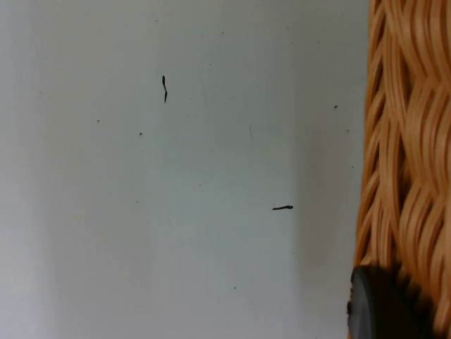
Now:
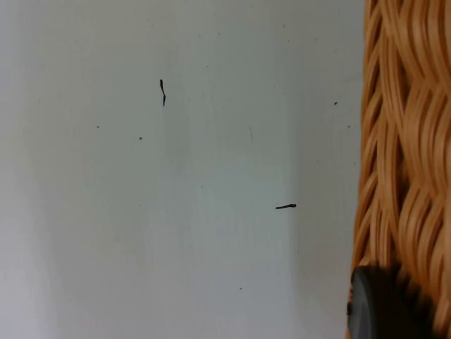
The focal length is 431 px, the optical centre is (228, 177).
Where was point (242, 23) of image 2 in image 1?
[245, 23]
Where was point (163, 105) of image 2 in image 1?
[164, 102]
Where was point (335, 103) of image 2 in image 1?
[336, 106]
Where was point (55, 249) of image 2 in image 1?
[50, 243]
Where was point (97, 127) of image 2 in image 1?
[97, 121]
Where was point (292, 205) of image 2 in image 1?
[288, 206]
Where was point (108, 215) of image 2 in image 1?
[104, 211]
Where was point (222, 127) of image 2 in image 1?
[222, 126]
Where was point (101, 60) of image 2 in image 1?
[103, 54]
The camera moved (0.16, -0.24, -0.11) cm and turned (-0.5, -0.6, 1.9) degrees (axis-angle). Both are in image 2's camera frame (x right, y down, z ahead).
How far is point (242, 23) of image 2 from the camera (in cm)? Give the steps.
Match in image 1: (245, 23)
Lens distortion: small
Corrected for the turn = (245, 23) rotated by (0.5, 0.6, -1.9) degrees = (244, 18)
Shift in y = 18 - 23 = -5 px, too small to triangulate
Depth ≈ 24.1 cm
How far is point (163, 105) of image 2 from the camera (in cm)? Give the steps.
Match in image 1: (164, 102)
Lens distortion: small
Corrected for the turn = (164, 102) rotated by (0.5, 0.6, -1.9) degrees = (166, 100)
Shift in y = 100 - 105 = -5 px, too small to triangulate
Depth ≈ 23.2 cm
